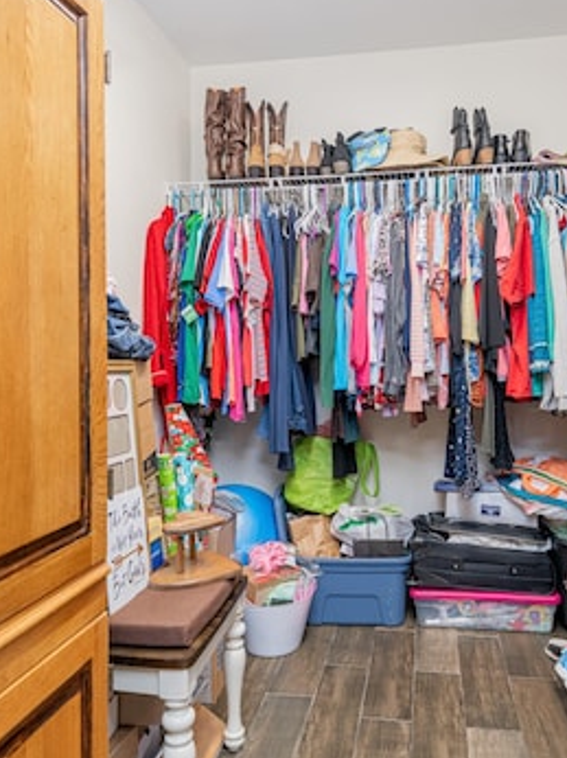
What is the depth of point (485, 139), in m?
2.53
